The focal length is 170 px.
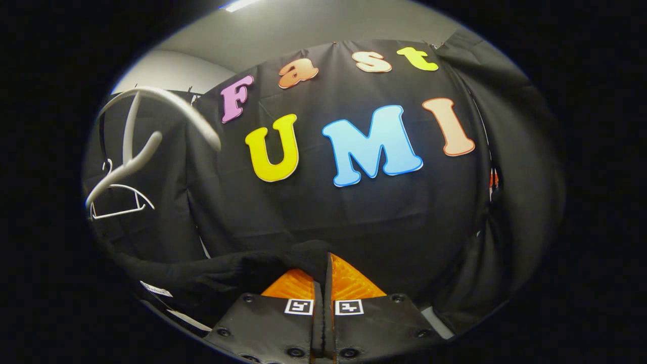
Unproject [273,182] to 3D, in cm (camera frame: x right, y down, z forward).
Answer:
(-22.1, -1.8, 67.3)

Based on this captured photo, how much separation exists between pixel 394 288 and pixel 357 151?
2.385 feet

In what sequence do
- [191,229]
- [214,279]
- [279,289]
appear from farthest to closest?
[191,229] → [214,279] → [279,289]

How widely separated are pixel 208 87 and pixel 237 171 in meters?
0.898

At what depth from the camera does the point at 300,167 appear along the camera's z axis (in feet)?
2.115

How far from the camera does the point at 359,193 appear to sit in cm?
59.4

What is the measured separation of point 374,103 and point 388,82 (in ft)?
0.524

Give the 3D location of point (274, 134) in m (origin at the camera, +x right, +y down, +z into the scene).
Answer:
(-0.226, -0.260, 0.670)

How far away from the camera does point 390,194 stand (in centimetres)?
56.6

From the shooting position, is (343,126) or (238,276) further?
(343,126)

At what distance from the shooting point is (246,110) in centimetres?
70.6

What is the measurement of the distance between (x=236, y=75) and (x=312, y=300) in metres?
1.295

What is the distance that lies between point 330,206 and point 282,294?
55.0cm

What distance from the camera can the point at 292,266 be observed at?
106 millimetres

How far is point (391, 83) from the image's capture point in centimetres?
52.8

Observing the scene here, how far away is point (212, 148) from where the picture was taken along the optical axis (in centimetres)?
74.1

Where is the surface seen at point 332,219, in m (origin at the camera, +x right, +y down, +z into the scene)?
(0.030, 0.150, 0.620)

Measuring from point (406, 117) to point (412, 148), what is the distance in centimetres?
14.8

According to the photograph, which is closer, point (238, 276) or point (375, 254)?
point (238, 276)

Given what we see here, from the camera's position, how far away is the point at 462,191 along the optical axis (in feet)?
1.581

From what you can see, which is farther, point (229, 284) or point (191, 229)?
point (191, 229)

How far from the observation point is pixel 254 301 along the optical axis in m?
0.056

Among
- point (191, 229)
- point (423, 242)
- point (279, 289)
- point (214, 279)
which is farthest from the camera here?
point (191, 229)
